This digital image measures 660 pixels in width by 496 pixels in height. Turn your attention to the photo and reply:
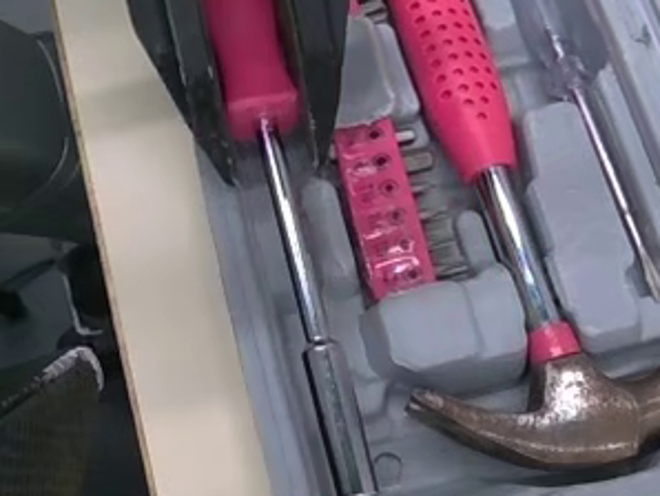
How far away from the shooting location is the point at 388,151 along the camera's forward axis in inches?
8.80

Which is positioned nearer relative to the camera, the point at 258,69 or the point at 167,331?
the point at 258,69

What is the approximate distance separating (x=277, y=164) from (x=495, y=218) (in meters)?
0.06

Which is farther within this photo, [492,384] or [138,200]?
[138,200]

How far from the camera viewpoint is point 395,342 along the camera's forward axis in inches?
8.06

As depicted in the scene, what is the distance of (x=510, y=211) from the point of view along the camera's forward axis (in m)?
0.22

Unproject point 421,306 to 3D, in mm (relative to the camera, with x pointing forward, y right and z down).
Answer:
(208, 22, 15)

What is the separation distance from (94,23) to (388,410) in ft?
0.48

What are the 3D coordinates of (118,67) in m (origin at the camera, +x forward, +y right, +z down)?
(0.256, -0.061, -0.052)

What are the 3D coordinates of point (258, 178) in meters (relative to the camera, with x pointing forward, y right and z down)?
(0.224, -0.018, -0.017)

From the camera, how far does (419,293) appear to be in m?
0.21

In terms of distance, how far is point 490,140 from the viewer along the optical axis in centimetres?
22.3

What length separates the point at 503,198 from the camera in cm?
22.0

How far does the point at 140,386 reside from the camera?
8.62 inches

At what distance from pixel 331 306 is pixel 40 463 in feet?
0.45

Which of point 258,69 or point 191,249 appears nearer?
point 258,69

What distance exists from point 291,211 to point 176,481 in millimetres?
72

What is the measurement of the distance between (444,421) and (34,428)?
0.13m

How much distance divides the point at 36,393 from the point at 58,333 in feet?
3.03

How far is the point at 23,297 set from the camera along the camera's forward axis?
0.97 m

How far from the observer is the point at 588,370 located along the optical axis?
20.1cm
